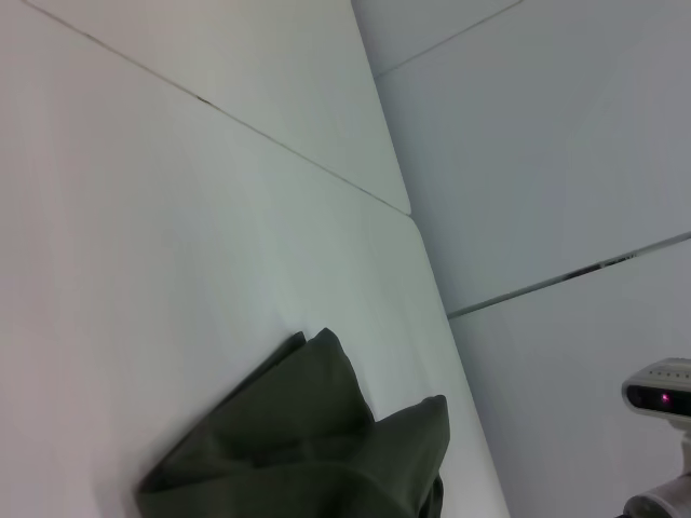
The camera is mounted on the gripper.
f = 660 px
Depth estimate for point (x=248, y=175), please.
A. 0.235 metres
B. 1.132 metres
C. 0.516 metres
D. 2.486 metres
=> C
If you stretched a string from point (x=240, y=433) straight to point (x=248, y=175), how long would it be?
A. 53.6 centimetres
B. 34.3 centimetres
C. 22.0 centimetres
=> C
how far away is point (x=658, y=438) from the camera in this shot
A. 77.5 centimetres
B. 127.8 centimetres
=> A
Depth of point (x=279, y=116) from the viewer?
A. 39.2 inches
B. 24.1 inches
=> B
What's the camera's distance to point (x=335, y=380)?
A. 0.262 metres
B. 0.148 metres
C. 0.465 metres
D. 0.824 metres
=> C
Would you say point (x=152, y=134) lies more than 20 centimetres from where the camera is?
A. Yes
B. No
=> A
